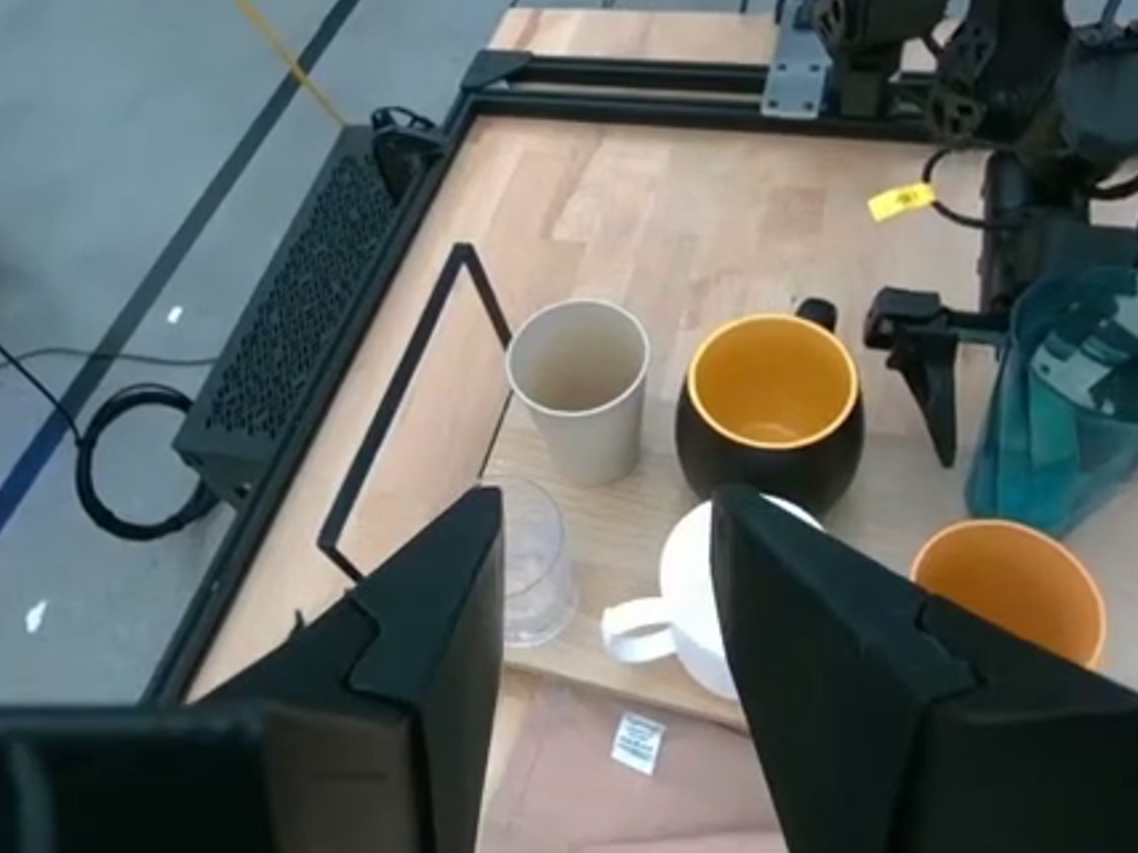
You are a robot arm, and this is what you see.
Query: The small orange cup — depth? Use cm. No need to be exact.
Result: 41 cm
Query: What would the white mug seen at (x=582, y=342) measure tip to tip? Use cm. No need to be exact.
Result: 12 cm
Query: dist the small orange cup seen at (x=990, y=563) to the small white tag seen at (x=640, y=731)? Use cm. No need to be exact.
Result: 22 cm
Query: What's the depth to the small white tag seen at (x=640, y=731)? Use cm. No need to be exact.
Result: 51 cm
Query: Depth estimate for the white mug seen at (x=582, y=342), please. Use cm. No need to be exact.
Result: 52 cm
